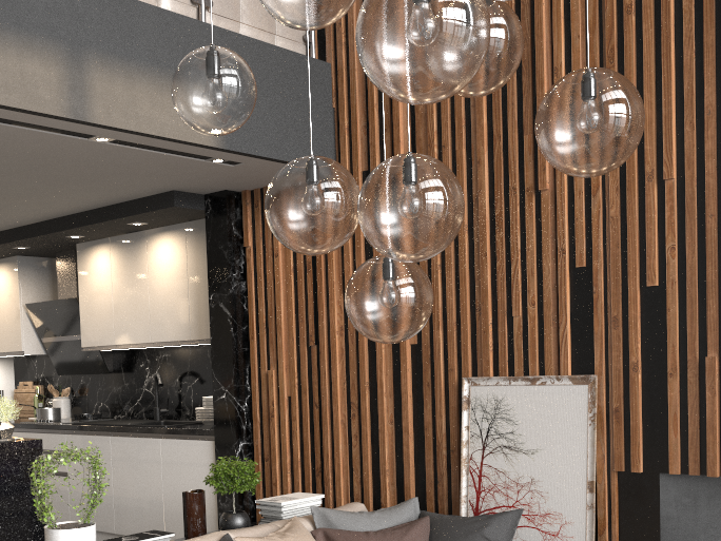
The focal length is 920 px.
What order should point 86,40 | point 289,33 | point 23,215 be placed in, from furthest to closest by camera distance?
point 23,215
point 289,33
point 86,40

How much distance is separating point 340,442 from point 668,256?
211 centimetres

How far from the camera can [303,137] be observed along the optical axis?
5.23m

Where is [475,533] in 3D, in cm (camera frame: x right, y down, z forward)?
(54, 121, 417)

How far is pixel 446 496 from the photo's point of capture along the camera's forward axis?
4.83 m

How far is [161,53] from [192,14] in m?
0.43

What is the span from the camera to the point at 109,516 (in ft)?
21.3

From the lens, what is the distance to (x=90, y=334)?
23.0ft

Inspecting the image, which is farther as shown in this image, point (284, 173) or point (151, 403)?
point (151, 403)

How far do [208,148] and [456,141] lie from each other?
127 cm

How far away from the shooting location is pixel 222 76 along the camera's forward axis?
6.57ft

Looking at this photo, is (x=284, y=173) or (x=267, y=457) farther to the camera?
(x=267, y=457)

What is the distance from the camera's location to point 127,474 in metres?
6.38

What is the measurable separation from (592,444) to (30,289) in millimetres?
5244

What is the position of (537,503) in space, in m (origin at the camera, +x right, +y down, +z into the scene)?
(0.86, 1.12, 4.42)

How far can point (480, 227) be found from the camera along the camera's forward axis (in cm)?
479

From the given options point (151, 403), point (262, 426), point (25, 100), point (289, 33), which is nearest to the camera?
point (25, 100)

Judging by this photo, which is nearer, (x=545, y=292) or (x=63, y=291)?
(x=545, y=292)

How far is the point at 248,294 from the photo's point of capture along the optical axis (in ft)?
19.1

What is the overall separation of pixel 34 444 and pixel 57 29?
8.45 feet

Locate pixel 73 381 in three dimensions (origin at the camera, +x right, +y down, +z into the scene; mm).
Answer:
(-2498, 950, 7855)

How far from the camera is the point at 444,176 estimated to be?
2.05 metres

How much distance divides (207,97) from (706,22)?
2882mm
